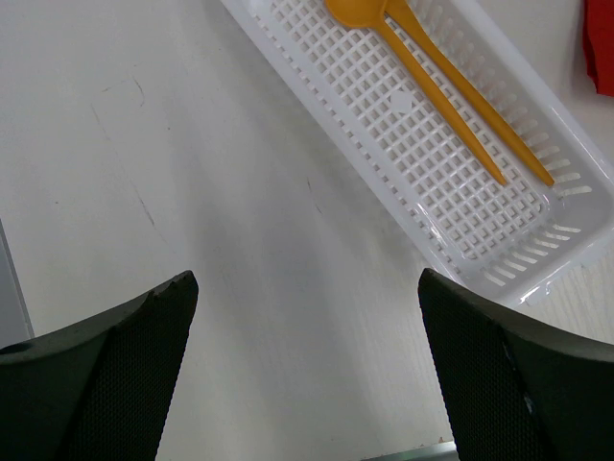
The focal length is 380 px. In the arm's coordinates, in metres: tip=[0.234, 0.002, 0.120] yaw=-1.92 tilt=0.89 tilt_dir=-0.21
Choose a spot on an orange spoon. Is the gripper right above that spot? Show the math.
Orange spoon: pixel (371, 18)
Spot straight below the gripper: (334, 258)
Error right in the image ≈ 0.026 m
Error up in the image ≈ 0.159 m
Image right, in the arm's axes = (cos(yaw), sin(yaw)) = (cos(-1.92), sin(-1.92)) = (-0.342, -0.940)
Image up, in the arm's axes = (-sin(yaw), cos(yaw)) = (0.940, -0.342)
Move = error right · image right + error up · image up = 0.026 · (-0.342, -0.940) + 0.159 · (0.940, -0.342) = (0.141, -0.079) m
Target = tip + move = (0.234, 0.002) + (0.141, -0.079) = (0.375, -0.077) m
Length of the move = √(0.141² + (-0.079)²) = 0.162 m
Lined up (within 0.02 m)? 0.162 ≥ 0.02, so no
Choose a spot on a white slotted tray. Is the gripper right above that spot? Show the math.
White slotted tray: pixel (504, 240)
Spot straight below the gripper: (334, 258)
Error right in the image ≈ 0.108 m
Error up in the image ≈ 0.012 m
Image right, in the arm's axes = (cos(yaw), sin(yaw)) = (cos(-1.92), sin(-1.92)) = (-0.342, -0.940)
Image up, in the arm's axes = (-sin(yaw), cos(yaw)) = (0.940, -0.342)
Move = error right · image right + error up · image up = 0.108 · (-0.342, -0.940) + 0.012 · (0.940, -0.342) = (-0.026, -0.106) m
Target = tip + move = (0.234, 0.002) + (-0.026, -0.106) = (0.208, -0.104) m
Length of the move = √((-0.026)² + (-0.106)²) = 0.109 m
Lined up (within 0.02 m)? 0.109 ≥ 0.02, so no
